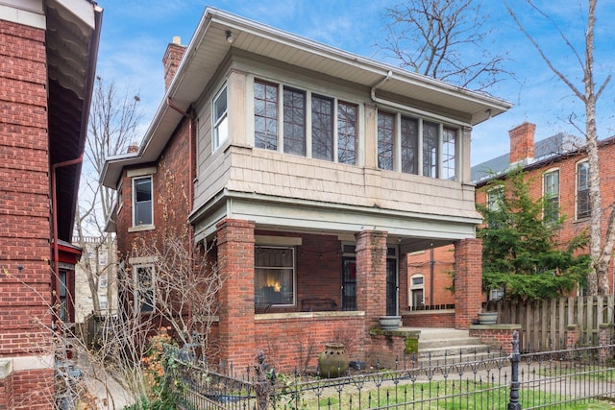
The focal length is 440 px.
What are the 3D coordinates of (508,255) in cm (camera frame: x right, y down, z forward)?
(624, 158, 1348)

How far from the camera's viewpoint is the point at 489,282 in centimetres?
1263

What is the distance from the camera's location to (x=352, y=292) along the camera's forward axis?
13.8 meters

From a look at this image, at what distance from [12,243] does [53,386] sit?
209cm

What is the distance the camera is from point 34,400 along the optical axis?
19.5 ft

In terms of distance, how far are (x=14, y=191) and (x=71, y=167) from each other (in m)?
5.80

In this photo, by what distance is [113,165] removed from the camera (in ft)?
51.2

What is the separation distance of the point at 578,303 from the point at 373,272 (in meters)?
5.25

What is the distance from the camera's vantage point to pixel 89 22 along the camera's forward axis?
6.42 metres

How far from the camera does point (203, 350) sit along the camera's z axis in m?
7.86

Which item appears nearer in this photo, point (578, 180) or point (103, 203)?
point (578, 180)

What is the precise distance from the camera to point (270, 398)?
14.1 feet

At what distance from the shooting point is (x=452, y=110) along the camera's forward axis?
12281 mm

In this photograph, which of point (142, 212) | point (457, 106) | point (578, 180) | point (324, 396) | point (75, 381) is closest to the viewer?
point (75, 381)

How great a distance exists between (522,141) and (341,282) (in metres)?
13.2

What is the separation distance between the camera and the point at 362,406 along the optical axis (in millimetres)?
6758

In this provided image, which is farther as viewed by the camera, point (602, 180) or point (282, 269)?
point (602, 180)

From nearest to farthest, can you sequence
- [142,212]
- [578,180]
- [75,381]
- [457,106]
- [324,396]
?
[75,381], [324,396], [457,106], [142,212], [578,180]

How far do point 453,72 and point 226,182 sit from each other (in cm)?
1500

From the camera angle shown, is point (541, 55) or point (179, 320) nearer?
point (179, 320)

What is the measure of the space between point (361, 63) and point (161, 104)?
5594 mm

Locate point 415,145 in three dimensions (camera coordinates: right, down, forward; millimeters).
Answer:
(2959, -1631, 11914)

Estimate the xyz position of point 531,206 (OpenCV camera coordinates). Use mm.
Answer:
(6754, 58, 13102)
